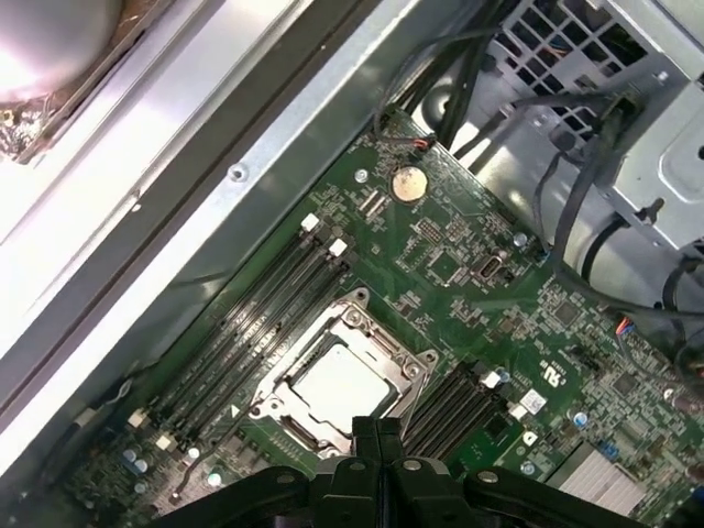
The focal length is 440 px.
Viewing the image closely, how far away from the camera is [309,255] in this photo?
251mm

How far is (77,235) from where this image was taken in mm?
275

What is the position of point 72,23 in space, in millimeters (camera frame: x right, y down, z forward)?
(-158, -140, 246)

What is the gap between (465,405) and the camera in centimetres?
26.1

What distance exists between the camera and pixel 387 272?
25.7 cm

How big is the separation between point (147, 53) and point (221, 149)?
21.8 cm

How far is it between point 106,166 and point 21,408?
20.6cm

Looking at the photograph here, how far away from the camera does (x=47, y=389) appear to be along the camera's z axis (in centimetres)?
10.8

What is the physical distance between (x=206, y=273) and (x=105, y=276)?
8.8cm

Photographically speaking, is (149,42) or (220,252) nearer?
(220,252)

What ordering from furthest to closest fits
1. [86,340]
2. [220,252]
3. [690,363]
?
[690,363], [220,252], [86,340]

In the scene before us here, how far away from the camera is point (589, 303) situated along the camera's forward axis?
0.261m

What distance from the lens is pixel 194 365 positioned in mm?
257

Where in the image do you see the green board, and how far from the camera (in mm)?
[462, 253], 258 mm

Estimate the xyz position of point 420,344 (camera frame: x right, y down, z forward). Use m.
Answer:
(0.043, 0.045, 0.261)

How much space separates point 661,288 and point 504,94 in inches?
6.25

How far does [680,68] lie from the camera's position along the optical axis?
17.5 cm

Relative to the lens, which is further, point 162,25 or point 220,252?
point 162,25
